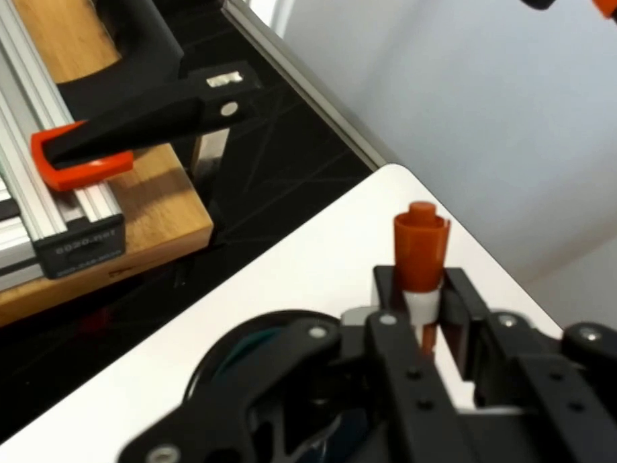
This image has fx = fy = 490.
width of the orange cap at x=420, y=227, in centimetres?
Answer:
Around 1.7 centimetres across.
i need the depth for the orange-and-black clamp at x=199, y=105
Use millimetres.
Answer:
It's about 231 millimetres away.
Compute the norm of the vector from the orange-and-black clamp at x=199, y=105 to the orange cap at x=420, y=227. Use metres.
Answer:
Roughly 0.126 metres.
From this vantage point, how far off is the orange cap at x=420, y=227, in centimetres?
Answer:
That's 16.8 centimetres.
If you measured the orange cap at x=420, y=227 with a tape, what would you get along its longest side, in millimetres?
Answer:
Looks like 31 millimetres.
